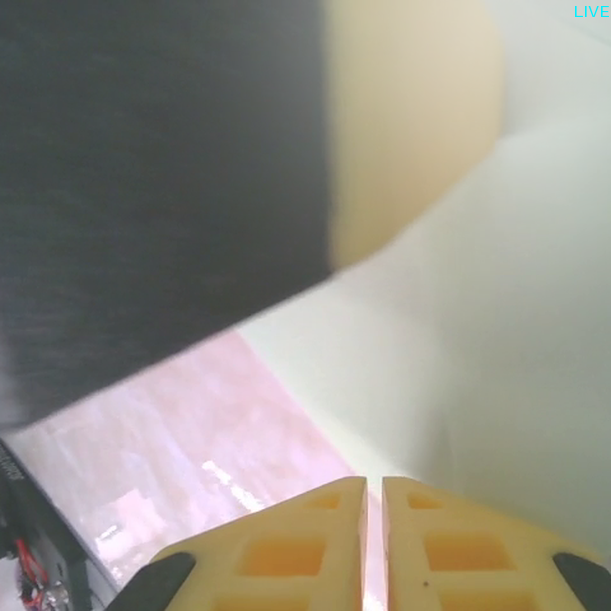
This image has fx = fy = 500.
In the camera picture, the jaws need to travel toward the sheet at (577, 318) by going up.
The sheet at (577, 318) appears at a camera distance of 3 inches.
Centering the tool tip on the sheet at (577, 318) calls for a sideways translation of 1 inch right.
